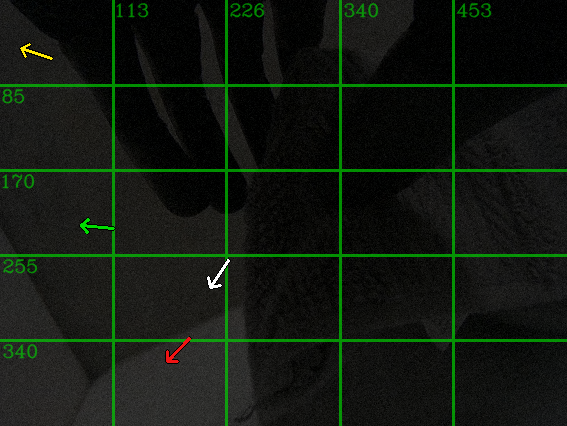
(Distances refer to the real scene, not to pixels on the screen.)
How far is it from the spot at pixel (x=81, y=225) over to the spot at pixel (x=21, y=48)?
11.5 inches
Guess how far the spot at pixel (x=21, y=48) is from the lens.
21.4 inches
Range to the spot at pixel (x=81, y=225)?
23.7 inches
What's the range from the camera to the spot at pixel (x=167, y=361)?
22.7 inches
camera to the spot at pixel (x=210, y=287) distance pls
26.5 inches
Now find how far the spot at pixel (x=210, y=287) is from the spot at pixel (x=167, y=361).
6.0 inches
